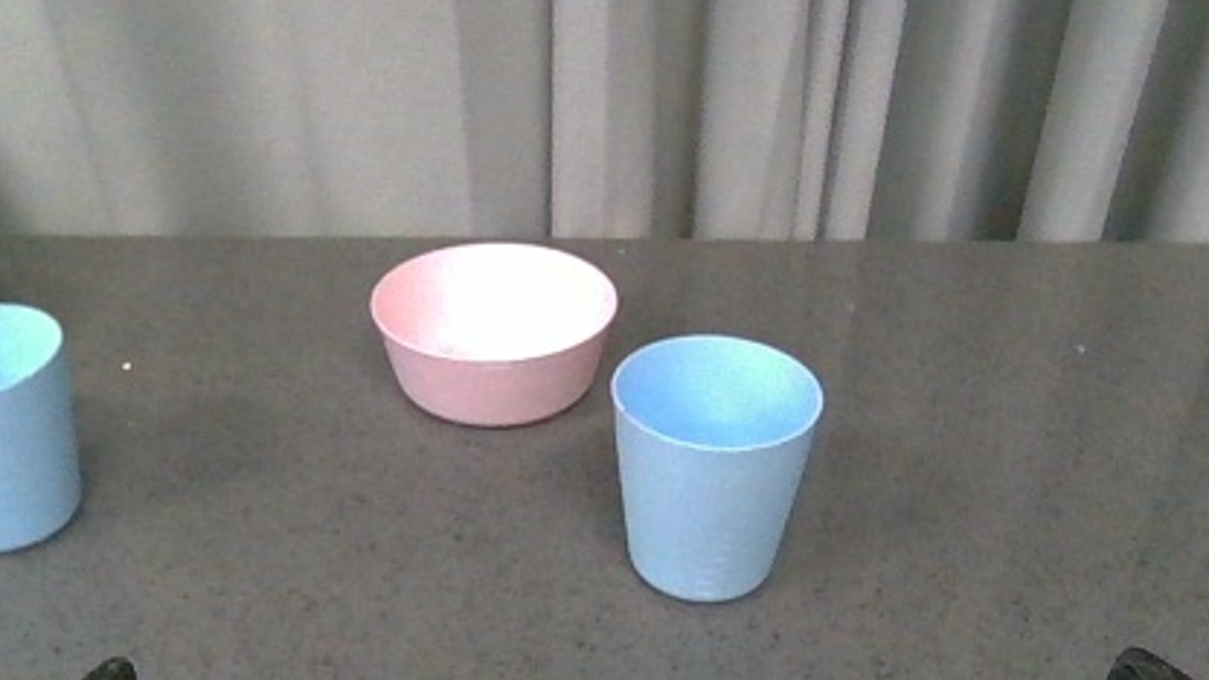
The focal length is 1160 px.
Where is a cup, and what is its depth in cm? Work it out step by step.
Pixel: (713, 411)
Edges: (716, 335), (716, 600)
Apparent size = 600 − 335 = 265 px
Actual size ≈ 10.3 cm
Distance = focal length × actual size / apparent size = 1160 × 10.3 / 265 = 45.1 cm
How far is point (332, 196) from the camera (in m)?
0.731
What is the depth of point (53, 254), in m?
0.718
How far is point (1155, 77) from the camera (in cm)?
67.6
